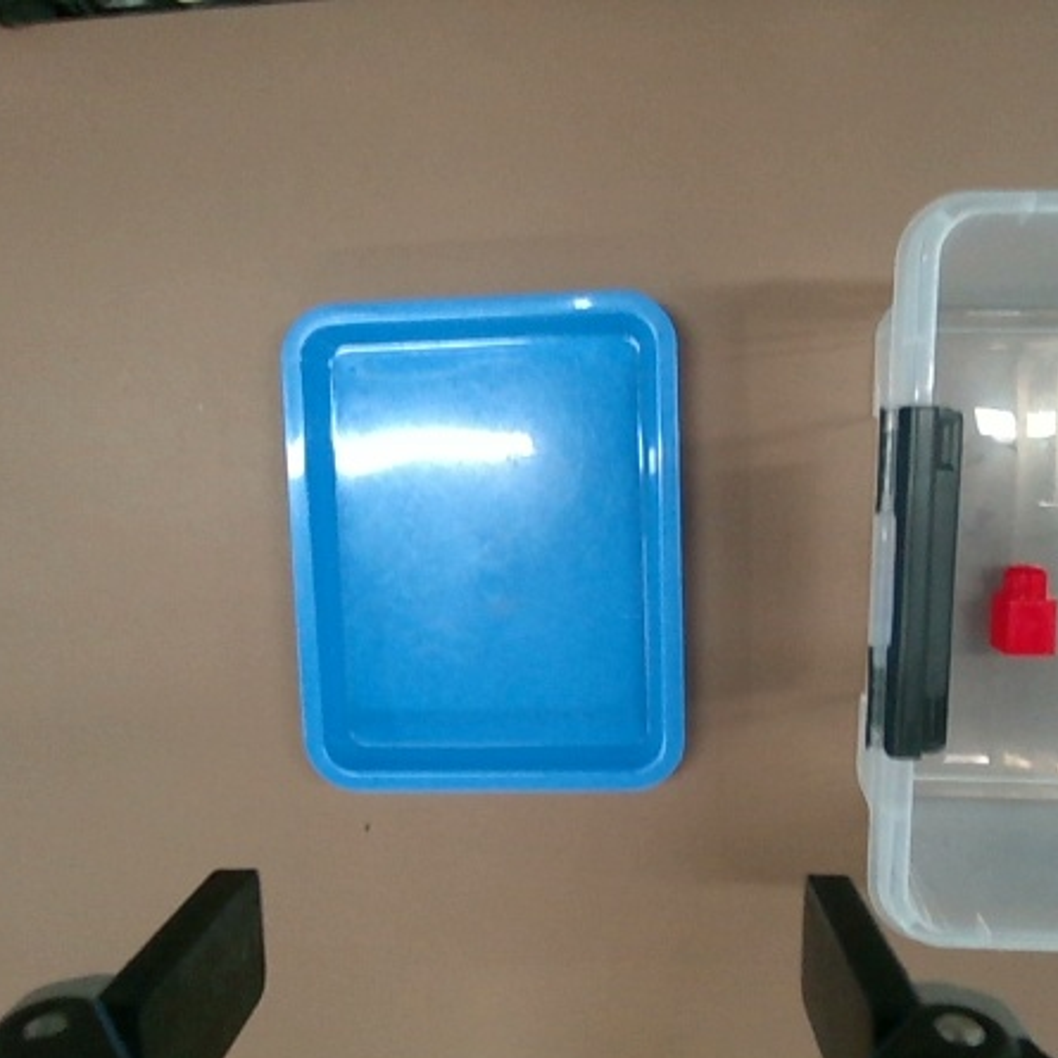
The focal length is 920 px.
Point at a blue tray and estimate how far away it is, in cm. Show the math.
Location: (483, 441)
Endpoints: (478, 300), (488, 787)
Apparent size = √((488 - 478)² + (787 - 300)²) = 487 px
True size ≈ 32.7 cm
Depth = focal length × true size / apparent size = 920 × 32.7 / 487 = 61.8 cm
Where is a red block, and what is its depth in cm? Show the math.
Location: (1023, 616)
Endpoints: (1024, 564), (1024, 655)
Apparent size = 655 - 564 = 91 px
True size ≈ 5.8 cm
Depth = focal length × true size / apparent size = 920 × 5.8 / 91 = 58.6 cm
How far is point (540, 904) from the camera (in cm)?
67.1
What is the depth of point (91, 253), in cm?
64.1
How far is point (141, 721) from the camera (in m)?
0.676
